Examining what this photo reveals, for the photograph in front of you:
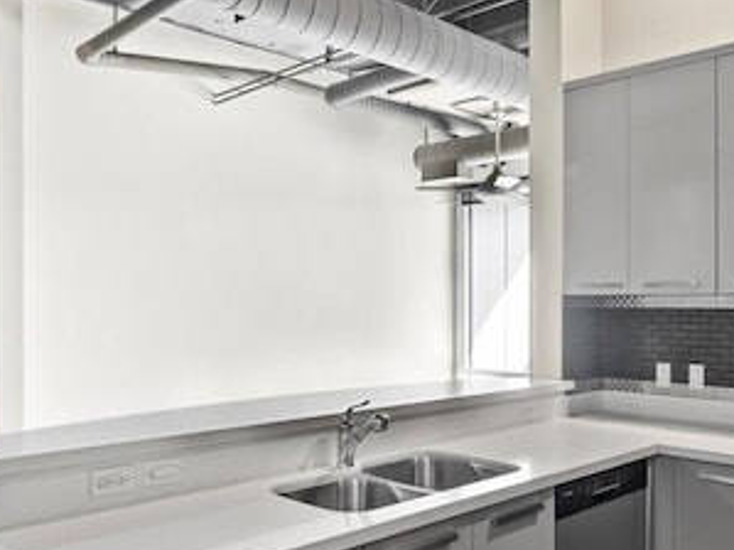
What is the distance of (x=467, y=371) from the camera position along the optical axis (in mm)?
7650

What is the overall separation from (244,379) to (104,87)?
7.57 feet

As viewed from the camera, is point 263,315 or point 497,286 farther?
point 497,286

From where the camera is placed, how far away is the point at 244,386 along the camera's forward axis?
239 inches

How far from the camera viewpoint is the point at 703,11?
3.33 meters

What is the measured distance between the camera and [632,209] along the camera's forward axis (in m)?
3.20

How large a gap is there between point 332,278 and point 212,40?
2087mm

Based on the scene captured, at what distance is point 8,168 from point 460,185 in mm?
2798

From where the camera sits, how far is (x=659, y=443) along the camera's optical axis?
8.84 ft

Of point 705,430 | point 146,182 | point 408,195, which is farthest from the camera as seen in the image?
point 408,195

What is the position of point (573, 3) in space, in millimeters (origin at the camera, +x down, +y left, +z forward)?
(-1300, -1005, 3580)

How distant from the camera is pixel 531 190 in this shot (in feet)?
12.1

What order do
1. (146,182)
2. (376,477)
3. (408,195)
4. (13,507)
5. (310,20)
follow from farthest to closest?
(408,195), (146,182), (310,20), (376,477), (13,507)

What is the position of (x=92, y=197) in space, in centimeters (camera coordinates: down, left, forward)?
(-49, 178, 533)

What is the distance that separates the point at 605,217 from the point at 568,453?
3.98ft

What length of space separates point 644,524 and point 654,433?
42 cm

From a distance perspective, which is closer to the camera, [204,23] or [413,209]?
[204,23]

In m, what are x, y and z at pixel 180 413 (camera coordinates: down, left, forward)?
(0.47, 0.61, 2.61)

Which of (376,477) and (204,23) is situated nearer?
(376,477)

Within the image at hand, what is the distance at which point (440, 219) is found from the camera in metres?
7.56

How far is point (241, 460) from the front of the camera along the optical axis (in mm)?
2246

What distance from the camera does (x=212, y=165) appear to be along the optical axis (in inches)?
234

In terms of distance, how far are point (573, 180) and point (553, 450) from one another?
1.39 meters
